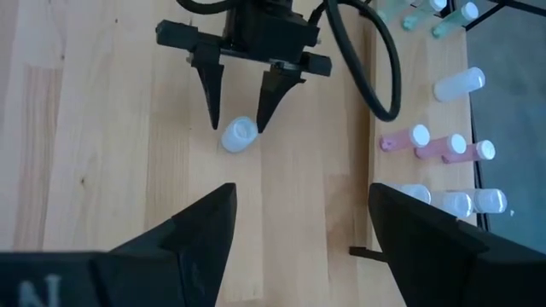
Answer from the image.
Measured in 3D, the distance from point (x=95, y=201) to point (x=50, y=190) is 4.5cm.
When point (x=172, y=188) and point (x=385, y=174) are compared by distance to the camera, the closer is point (x=172, y=188).
Of point (x=508, y=187) and point (x=74, y=107), the one with the larger depth is point (x=508, y=187).
From the viewpoint of this photo, point (x=50, y=190) is 29.1cm away.
In the real scene, point (x=74, y=107) and point (x=172, y=188) are separated by 14.2cm, point to point.
